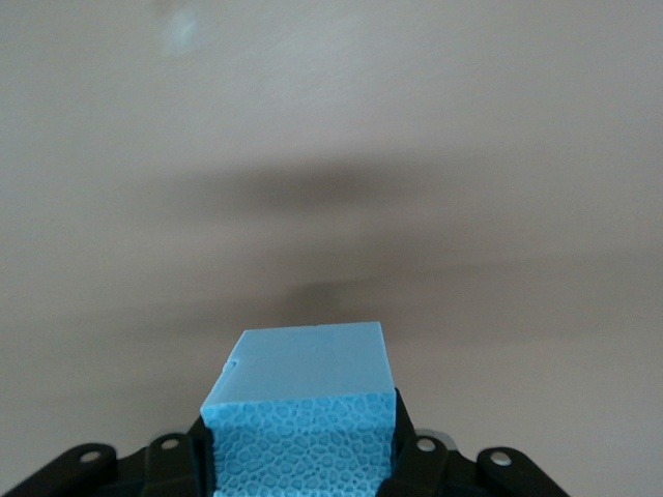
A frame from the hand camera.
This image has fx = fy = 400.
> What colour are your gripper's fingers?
Black.
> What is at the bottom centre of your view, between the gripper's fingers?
A blue block with a textured front.
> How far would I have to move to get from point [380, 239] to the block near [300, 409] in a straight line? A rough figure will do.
About 14 centimetres.
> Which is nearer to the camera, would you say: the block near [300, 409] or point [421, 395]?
The nearer one is the block near [300, 409].
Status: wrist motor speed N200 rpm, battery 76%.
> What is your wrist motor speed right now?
My wrist motor speed is N200 rpm.
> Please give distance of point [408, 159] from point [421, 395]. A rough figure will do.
It comes to 17 centimetres.
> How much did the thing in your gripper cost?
I can't tell from a photo.
